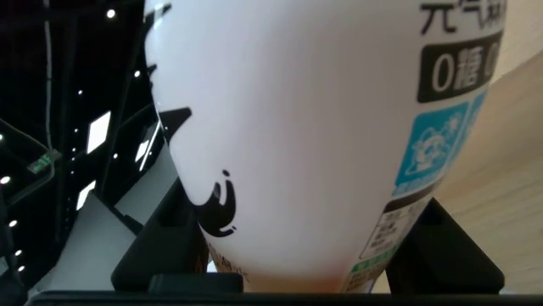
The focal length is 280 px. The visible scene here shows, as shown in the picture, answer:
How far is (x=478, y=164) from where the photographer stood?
0.837 feet

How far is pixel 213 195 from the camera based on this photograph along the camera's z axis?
0.063 m

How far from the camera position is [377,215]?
0.061 meters

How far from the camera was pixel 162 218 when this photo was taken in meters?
0.083

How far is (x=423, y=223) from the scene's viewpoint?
0.281 ft

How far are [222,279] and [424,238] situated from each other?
0.054 meters

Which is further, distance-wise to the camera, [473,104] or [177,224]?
[177,224]

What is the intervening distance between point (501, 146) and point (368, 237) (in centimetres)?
25.5

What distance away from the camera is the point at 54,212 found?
3514 mm

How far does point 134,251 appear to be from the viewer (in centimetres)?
7.3

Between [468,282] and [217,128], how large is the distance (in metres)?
0.066

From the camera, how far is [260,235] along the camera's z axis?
0.064 meters

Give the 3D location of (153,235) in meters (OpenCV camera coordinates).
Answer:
(-0.033, 0.023, 0.077)

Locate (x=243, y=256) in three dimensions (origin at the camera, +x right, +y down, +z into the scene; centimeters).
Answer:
(-0.7, 2.7, 7.2)

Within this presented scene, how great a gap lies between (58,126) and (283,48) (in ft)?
12.313

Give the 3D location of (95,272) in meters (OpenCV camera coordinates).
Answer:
(-0.390, 0.266, 0.615)

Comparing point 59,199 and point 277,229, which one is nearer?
point 277,229

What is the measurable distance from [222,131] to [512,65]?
0.355 metres

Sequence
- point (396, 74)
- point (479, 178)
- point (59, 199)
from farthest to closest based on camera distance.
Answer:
point (59, 199)
point (479, 178)
point (396, 74)

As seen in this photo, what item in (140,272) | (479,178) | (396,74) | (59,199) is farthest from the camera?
(59,199)

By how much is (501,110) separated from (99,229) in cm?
66.4

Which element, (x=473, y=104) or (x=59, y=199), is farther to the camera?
(x=59, y=199)

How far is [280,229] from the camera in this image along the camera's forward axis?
0.062 metres
